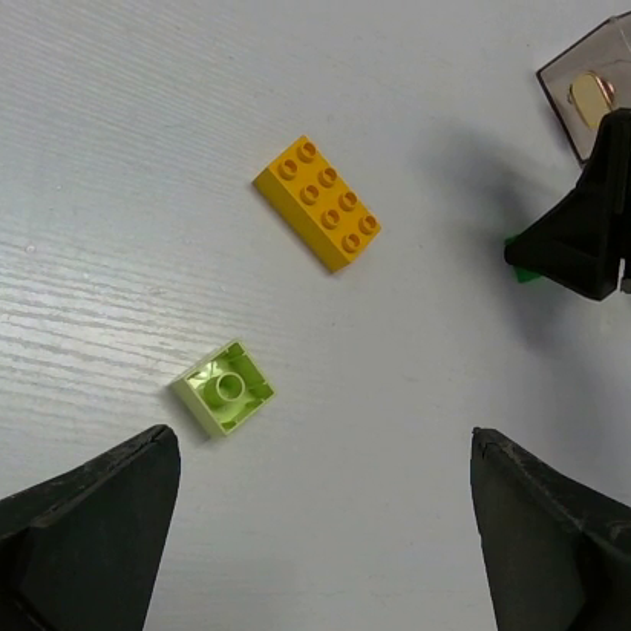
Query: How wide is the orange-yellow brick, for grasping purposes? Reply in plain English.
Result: I'd put it at 35 millimetres.
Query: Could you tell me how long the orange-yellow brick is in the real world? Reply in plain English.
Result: 62 millimetres or so.
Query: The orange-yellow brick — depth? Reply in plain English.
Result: Its depth is about 300 millimetres.
